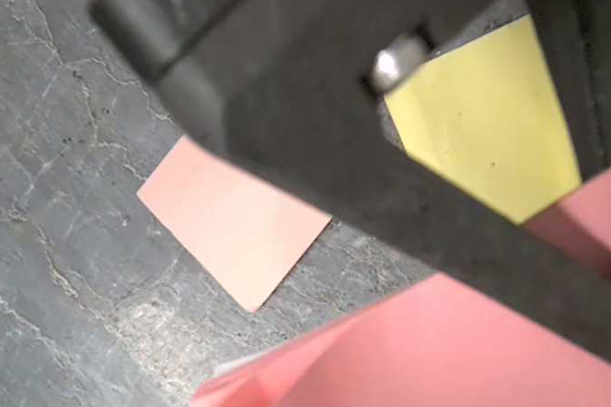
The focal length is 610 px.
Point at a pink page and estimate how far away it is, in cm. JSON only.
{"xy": [234, 238], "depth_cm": 26.3}
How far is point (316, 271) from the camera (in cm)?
25.9
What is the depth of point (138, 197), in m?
0.272
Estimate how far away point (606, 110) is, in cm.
8.7
